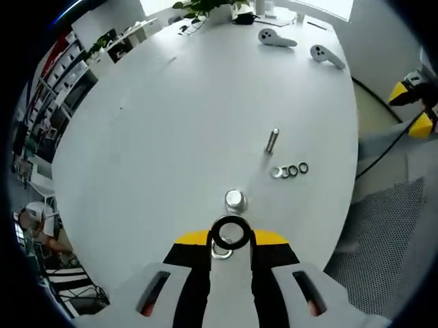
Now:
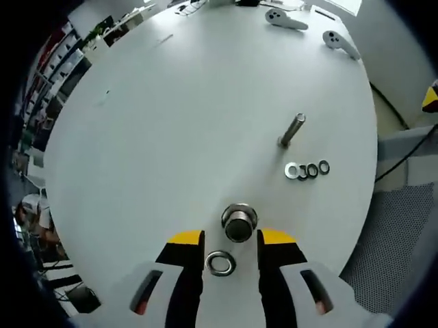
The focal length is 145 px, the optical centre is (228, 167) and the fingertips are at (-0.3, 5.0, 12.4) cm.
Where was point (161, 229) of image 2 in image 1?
[164, 232]
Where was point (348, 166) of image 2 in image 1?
[327, 166]
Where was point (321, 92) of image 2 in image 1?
[304, 105]
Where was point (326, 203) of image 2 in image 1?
[307, 197]
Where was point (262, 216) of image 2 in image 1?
[252, 215]
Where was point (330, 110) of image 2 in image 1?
[311, 120]
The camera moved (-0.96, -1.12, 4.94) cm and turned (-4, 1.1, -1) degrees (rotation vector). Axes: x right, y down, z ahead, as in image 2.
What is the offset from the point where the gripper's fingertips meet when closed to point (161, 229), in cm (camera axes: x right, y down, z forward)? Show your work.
Match in image 1: (164, 232)
Lens distortion: too large to triangulate
Depth ≈ 15.8 cm
Right of the camera ≈ -8.5 cm
Down from the camera ≈ 8.0 cm
Offset = (right, down, depth) - fingertips = (-8.5, 8.0, 15.8) - (-0.3, 5.0, 12.4) = (-8.2, 3.0, 3.4) cm
Between the fingers? no
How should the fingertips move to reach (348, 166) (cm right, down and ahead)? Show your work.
Match in image 1: (327, 166)
Lens distortion: too large to triangulate
Depth ≈ 15.9 cm
Right of the camera ≈ 17.5 cm
Down from the camera ≈ -0.1 cm
Offset = (right, down, depth) - fingertips = (17.5, -0.1, 15.9) - (-0.3, 5.0, 12.4) = (17.8, -5.1, 3.5) cm
Between the fingers? no
